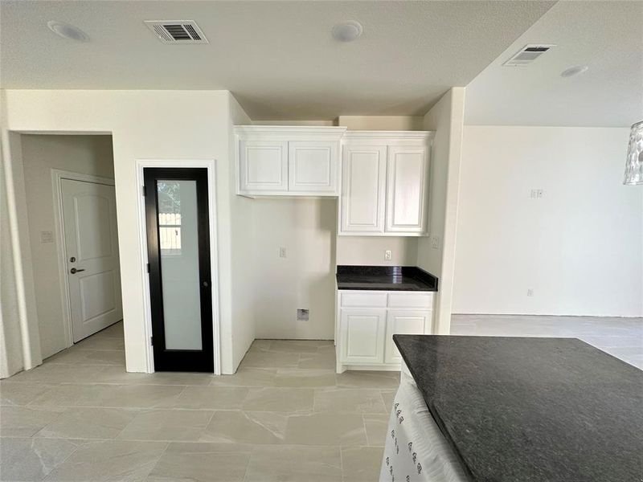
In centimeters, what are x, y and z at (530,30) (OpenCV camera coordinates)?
(147, -147, 182)

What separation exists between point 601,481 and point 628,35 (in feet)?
9.27

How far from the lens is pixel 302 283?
344 centimetres

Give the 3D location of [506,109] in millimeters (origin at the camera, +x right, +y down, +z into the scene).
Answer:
(2350, -1667, 3305)

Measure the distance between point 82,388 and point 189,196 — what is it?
204 cm

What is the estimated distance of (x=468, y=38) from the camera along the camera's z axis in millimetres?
1685

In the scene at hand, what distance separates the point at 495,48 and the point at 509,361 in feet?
6.52

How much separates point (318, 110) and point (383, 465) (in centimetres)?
308

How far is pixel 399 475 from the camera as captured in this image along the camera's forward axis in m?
1.10

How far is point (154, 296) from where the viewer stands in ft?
8.66

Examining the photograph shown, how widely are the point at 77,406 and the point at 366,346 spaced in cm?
259

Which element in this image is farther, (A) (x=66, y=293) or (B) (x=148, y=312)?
(A) (x=66, y=293)

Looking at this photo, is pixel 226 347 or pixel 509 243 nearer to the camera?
pixel 226 347

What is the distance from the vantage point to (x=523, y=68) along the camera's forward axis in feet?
7.65

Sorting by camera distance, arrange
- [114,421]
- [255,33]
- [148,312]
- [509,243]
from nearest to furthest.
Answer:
[255,33], [114,421], [148,312], [509,243]

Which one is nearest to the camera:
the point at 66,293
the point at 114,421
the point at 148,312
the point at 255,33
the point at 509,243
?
the point at 255,33

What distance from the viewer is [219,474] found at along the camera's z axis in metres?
1.65

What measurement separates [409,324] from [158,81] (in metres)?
3.26

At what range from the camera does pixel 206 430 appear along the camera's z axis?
6.54 ft

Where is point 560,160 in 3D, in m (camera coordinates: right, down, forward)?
(3.67, -1.24, 4.00)

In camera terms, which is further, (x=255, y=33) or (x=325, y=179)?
(x=325, y=179)

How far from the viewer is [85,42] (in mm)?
1742

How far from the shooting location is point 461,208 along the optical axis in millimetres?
4117
